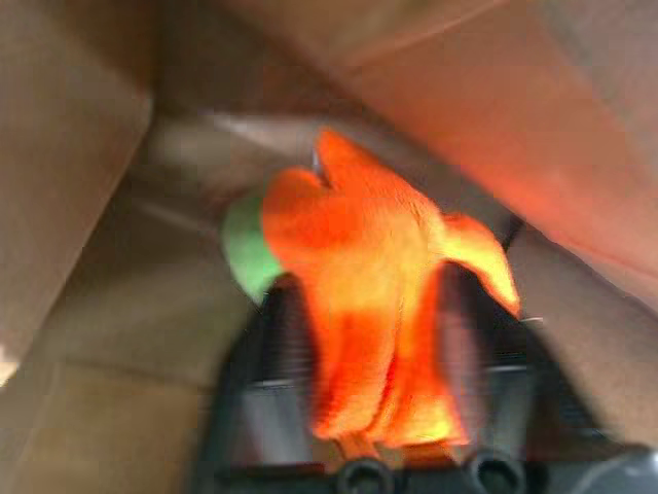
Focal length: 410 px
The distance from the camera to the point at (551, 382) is 72 millimeters.
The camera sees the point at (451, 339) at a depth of 89 millimeters.
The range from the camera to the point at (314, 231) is 99 millimeters.
